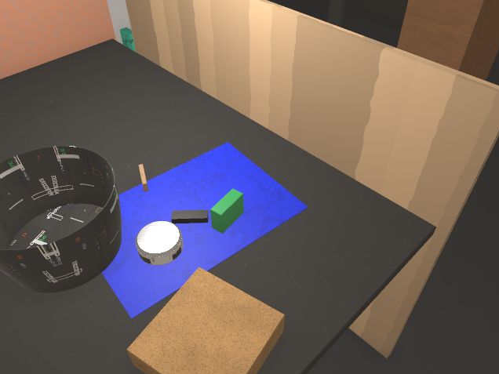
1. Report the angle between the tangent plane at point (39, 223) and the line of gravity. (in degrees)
Roughly 90 deg
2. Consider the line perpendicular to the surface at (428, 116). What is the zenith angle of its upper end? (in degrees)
Roughly 90 deg
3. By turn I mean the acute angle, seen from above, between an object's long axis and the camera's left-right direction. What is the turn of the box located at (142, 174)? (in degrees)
Roughly 72 deg
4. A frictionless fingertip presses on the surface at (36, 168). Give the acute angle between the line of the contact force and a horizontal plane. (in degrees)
Roughly 6 deg
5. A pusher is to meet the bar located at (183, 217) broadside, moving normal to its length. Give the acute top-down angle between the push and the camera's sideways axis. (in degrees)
Roughly 89 deg
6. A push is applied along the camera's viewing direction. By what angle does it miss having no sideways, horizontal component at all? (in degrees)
Roughly 46 deg
